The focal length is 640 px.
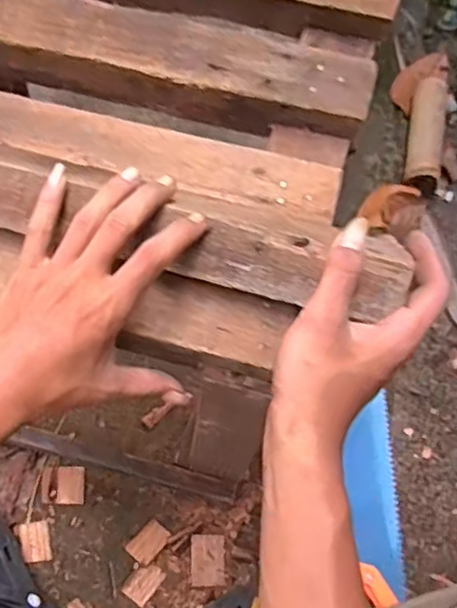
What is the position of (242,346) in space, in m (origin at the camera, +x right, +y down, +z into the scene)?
(0.007, 0.031, 0.417)

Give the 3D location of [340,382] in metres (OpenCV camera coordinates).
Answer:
(0.062, 0.048, 0.375)

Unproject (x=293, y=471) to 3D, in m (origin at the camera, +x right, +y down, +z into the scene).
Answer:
(0.036, 0.099, 0.365)

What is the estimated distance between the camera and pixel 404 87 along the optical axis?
43.93 inches

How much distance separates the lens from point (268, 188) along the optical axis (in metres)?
0.474

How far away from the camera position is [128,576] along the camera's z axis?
2.402 feet

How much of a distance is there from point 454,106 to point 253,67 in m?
0.707

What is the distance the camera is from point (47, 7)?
531 millimetres

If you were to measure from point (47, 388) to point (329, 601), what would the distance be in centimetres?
19.5

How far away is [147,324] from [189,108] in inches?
8.06

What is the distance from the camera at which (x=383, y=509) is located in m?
0.800

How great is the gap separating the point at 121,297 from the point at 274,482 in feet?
0.462

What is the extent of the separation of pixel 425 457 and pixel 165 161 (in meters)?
0.576

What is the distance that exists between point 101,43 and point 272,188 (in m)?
0.188

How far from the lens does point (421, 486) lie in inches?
33.02

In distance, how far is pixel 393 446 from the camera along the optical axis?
0.851m

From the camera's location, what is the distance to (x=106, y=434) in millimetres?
803

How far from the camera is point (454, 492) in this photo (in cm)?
83.9
